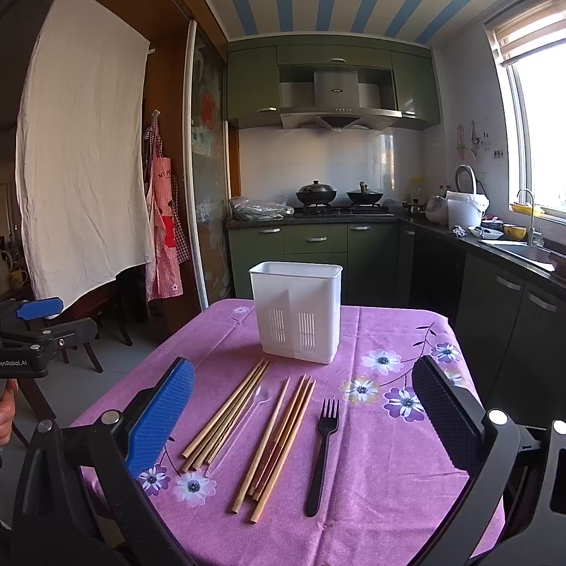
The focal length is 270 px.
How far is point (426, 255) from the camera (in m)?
1.450
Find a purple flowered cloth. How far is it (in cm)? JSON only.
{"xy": [392, 482], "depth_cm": 22.1}
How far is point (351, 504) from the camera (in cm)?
20.2
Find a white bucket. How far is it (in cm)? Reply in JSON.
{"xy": [296, 297], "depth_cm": 40.8}
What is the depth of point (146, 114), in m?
1.122
